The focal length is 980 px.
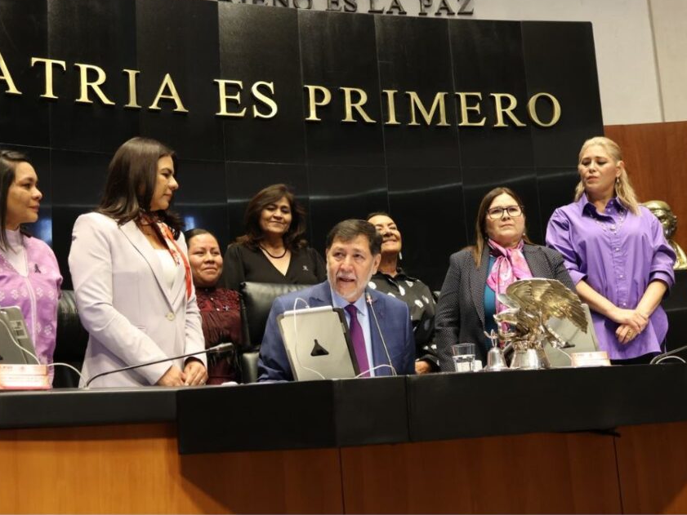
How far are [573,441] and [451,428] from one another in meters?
0.44

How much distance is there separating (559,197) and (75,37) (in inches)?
126

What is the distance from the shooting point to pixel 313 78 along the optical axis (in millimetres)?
6036

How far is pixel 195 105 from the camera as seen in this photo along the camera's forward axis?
223 inches

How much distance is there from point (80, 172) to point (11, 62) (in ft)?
2.16

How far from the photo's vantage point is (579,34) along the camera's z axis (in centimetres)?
669

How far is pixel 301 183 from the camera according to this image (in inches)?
232

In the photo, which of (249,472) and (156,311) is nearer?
(249,472)

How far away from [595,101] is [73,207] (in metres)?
3.59

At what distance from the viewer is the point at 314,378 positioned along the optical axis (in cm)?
233

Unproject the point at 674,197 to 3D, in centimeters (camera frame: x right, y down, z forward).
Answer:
(231, -42, 679)

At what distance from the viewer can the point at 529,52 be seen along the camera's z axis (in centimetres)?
659

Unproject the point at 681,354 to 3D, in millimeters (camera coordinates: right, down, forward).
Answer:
(1439, 414, 4154)

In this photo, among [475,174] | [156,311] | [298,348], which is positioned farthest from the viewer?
[475,174]

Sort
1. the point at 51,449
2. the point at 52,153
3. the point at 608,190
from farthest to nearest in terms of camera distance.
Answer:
the point at 52,153 → the point at 608,190 → the point at 51,449

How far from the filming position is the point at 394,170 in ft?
20.2

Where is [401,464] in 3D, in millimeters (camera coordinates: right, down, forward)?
(129, 463, 2183)

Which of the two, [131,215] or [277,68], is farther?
[277,68]

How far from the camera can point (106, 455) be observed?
1.99 metres

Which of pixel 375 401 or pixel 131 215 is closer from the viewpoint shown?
pixel 375 401

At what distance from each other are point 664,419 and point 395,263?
2.09m

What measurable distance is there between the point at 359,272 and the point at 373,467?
84 centimetres

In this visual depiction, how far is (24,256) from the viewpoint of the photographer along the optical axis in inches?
114
